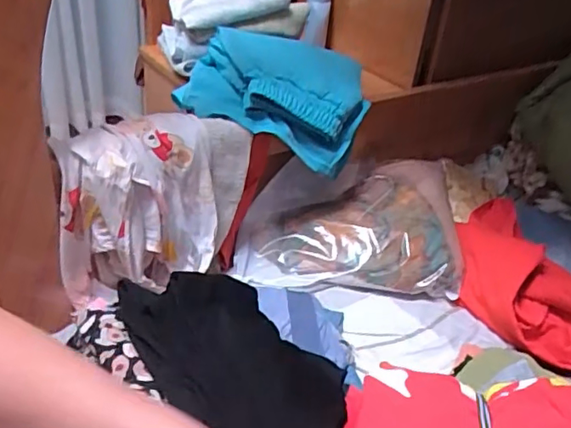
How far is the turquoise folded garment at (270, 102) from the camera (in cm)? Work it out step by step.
Edge pixels: (201, 56), (357, 129)
Physical size ≈ 26.5 cm
Apparent size = √((357 − 201)² + (129 − 56)²) = 172 px
Focal length ≈ 560 px
Depth = focal length × physical size ÷ apparent size = 560 × 26.5 ÷ 172 = 86.3 cm
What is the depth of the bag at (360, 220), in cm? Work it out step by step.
Edge pixels: (237, 238), (461, 255)
Physical size ≈ 36.8 cm
Apparent size = √((461 − 237)² + (255 − 238)²) = 225 px
Depth = focal length × physical size ÷ apparent size = 560 × 36.8 ÷ 225 = 91.6 cm
